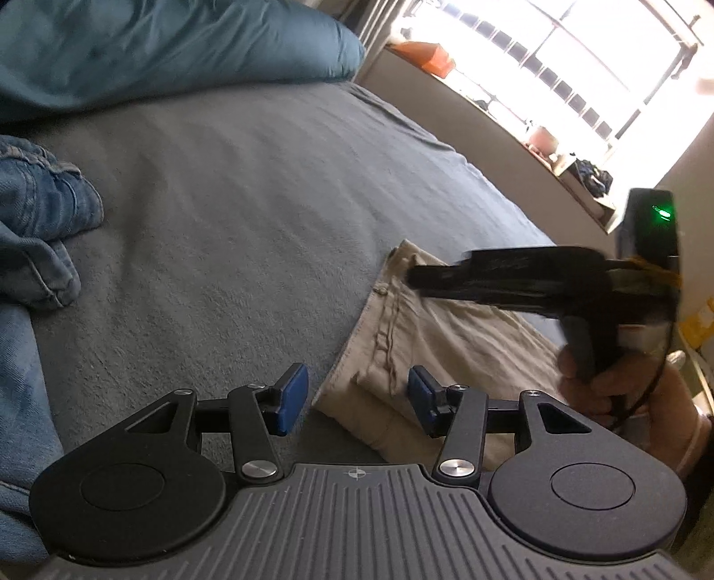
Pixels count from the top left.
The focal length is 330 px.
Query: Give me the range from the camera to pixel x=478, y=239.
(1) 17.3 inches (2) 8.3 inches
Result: (1) 17.3 inches
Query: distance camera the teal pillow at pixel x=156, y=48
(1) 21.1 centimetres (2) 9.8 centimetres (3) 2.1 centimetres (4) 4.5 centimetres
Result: (1) 21.1 centimetres
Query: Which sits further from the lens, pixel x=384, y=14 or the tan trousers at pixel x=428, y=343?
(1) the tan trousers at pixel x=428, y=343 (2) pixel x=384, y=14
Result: (2) pixel x=384, y=14
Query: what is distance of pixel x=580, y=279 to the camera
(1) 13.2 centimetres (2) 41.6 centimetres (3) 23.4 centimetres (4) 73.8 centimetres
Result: (1) 13.2 centimetres
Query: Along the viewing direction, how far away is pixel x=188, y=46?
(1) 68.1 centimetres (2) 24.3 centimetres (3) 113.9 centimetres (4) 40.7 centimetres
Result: (2) 24.3 centimetres
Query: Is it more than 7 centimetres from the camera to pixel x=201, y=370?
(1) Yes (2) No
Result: (1) Yes
